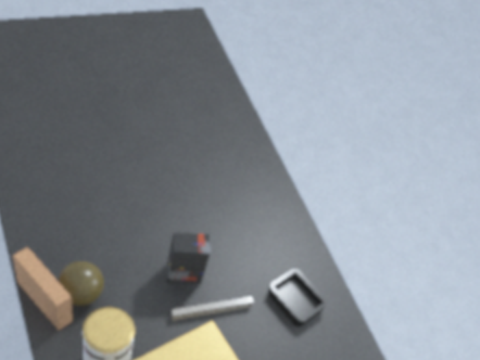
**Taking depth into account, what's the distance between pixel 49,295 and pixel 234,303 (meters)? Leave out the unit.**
0.286

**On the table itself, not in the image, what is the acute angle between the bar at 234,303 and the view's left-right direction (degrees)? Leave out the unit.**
16

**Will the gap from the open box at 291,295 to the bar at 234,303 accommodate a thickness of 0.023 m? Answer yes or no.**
Yes

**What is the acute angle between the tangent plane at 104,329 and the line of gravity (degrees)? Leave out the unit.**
90

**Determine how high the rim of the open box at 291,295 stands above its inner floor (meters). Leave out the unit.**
0.019

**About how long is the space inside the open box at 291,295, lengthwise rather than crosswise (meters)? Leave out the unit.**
0.072

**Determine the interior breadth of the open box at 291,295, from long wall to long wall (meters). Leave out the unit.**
0.052

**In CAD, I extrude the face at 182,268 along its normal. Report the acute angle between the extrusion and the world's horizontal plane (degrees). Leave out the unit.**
0

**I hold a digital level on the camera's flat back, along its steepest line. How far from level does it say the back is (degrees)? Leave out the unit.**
41

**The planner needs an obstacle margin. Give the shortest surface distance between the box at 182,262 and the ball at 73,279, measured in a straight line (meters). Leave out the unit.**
0.102

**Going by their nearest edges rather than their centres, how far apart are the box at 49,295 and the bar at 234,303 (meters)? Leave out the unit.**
0.150

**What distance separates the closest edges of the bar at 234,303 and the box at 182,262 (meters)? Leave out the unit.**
0.046

